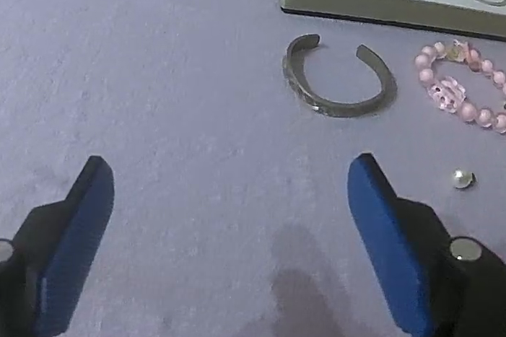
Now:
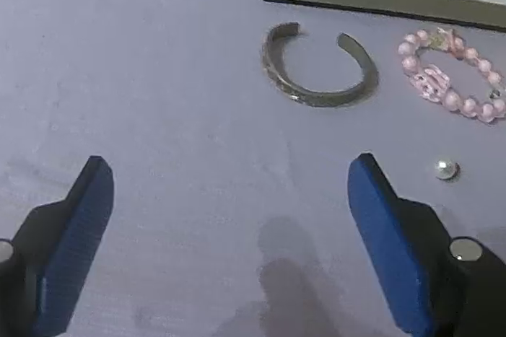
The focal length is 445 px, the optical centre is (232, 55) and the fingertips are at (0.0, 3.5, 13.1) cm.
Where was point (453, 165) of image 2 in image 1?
[469, 174]
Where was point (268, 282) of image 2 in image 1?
[280, 290]
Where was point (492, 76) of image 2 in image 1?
out of view
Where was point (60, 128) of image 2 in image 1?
[80, 137]
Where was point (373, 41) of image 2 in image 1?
[391, 53]
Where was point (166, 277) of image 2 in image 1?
[179, 284]
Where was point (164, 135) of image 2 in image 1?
[183, 145]
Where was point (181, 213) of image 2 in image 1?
[197, 222]
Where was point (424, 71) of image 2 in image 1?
[440, 82]
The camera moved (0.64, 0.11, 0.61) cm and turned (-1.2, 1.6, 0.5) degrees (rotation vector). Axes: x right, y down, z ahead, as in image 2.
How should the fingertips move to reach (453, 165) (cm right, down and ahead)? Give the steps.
Match in image 1: (469, 174)
Lens distortion: too large to triangulate
Depth by eye ≈ 21.5 cm
Right of the camera ≈ 12.0 cm
Down from the camera ≈ 6.0 cm
Offset = (right, down, depth) − fingertips = (12.0, 6.0, 21.5) − (0.0, 3.5, 13.1) = (12.0, 2.5, 8.4) cm
Would the fingertips close on that exact spot? no
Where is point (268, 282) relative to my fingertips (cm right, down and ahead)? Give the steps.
Match in image 1: (280, 290)
Lens distortion: too large to triangulate
Depth by eye ≈ 16.9 cm
Right of the camera ≈ 1.5 cm
Down from the camera ≈ 9.5 cm
Offset = (right, down, depth) − fingertips = (1.5, 9.5, 16.9) − (0.0, 3.5, 13.1) = (1.5, 6.0, 3.8) cm
Would the fingertips close on that exact spot? no
